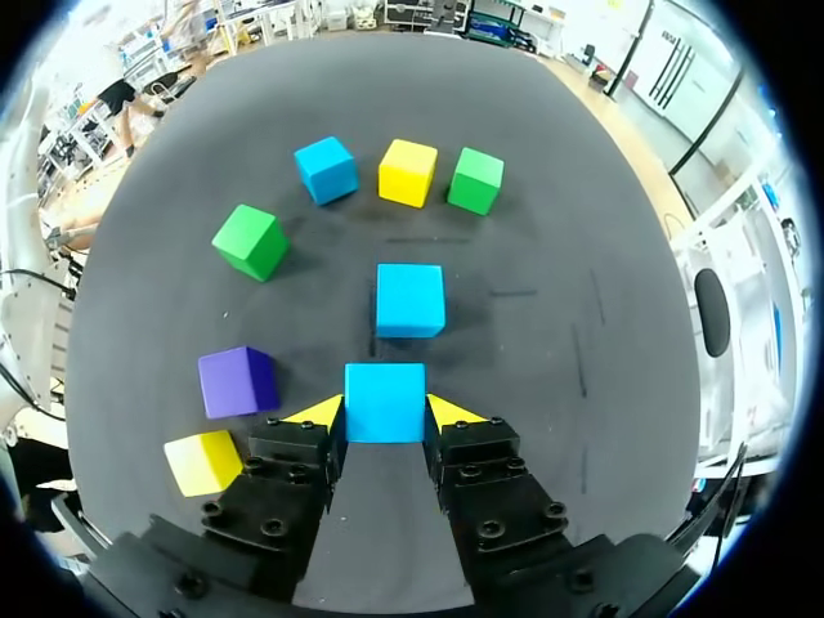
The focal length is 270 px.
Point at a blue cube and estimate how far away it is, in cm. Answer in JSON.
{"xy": [384, 395], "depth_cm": 9.6}
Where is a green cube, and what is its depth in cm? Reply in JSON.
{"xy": [252, 243], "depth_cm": 12.5}
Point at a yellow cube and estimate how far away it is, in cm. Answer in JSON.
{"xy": [407, 166], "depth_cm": 14.7}
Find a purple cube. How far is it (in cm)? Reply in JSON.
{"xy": [238, 386], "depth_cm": 10.1}
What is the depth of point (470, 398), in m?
0.135
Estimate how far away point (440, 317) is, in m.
0.118
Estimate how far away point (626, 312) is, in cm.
15.7
